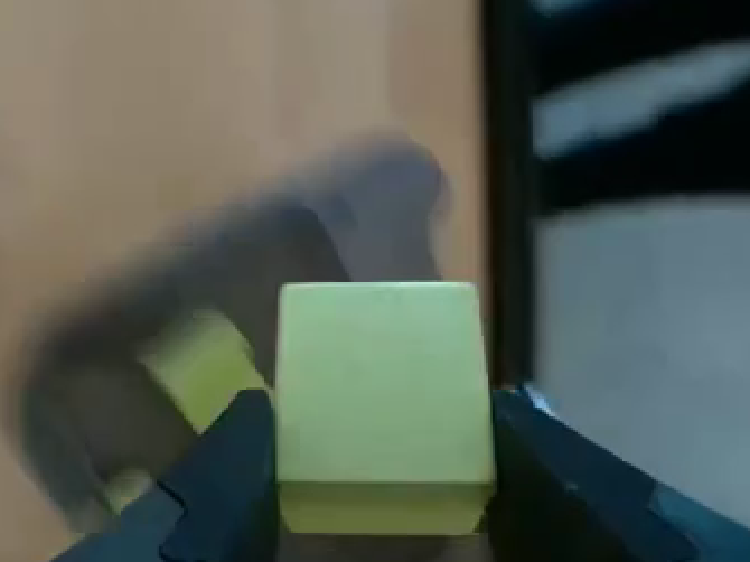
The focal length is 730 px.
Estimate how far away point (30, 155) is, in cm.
24.1
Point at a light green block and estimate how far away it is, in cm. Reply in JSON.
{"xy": [383, 408], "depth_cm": 9.7}
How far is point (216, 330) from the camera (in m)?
0.271
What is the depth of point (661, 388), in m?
1.484
